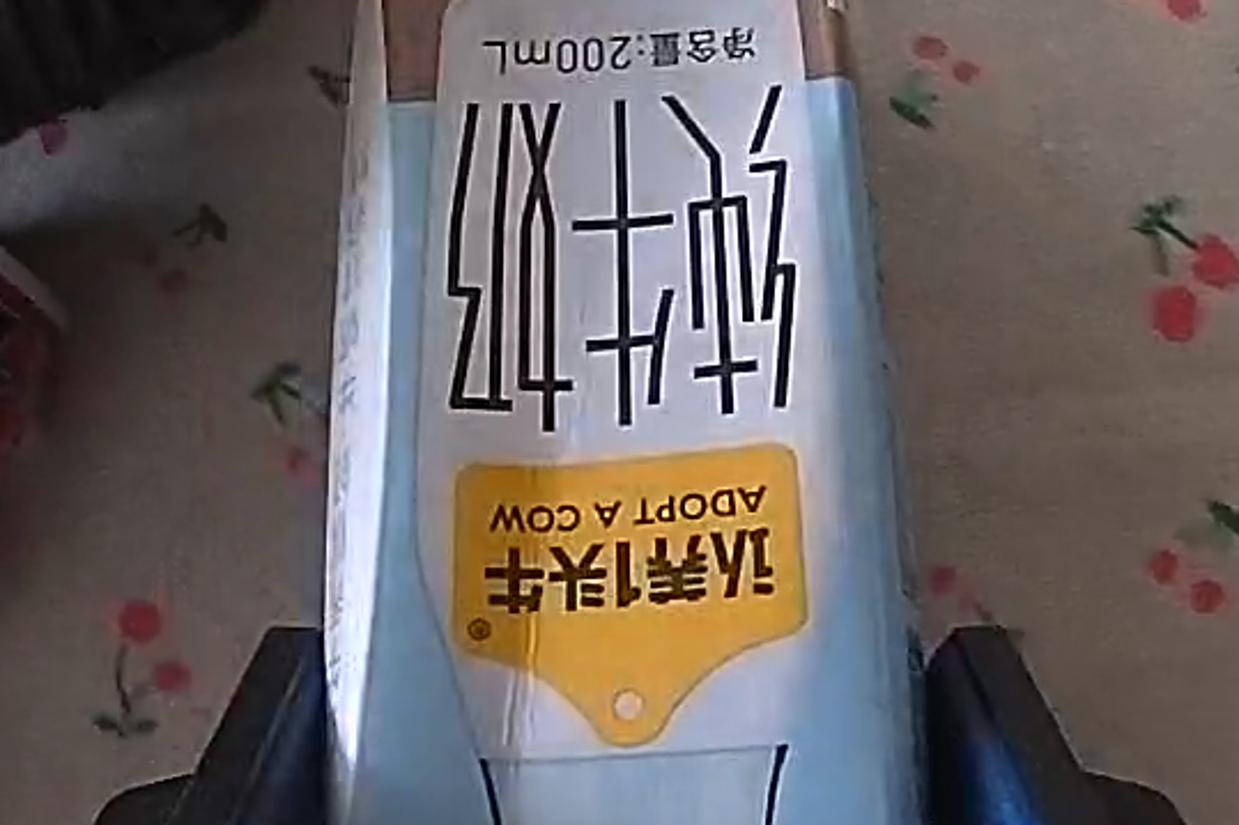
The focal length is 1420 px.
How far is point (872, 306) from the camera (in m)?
0.113
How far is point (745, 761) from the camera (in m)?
0.099
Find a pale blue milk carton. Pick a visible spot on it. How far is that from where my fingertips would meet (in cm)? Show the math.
Where the fingertips would meet: at (653, 693), depth ≈ 12.9 cm
Pale blue milk carton: at (619, 430), depth ≈ 10.9 cm
Ahead = object depth - fingertip depth = 10.9 - 12.9 = -2.0 cm
Right of the fingertips ≈ -0.3 cm
Down from the fingertips ≈ -2.7 cm
Straight-line distance = √(ahead² + right² + down²) = √((-2.0)² + (-0.3)² + (-2.7)²) = 3.4 cm
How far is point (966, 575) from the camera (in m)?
0.154
